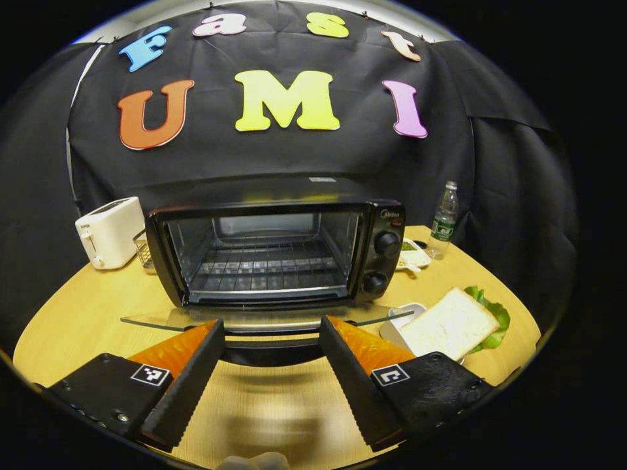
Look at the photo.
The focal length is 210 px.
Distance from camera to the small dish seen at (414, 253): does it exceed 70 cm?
No.
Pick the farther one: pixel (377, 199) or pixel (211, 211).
Pixel (377, 199).
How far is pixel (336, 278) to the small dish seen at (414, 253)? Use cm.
24.1 cm.
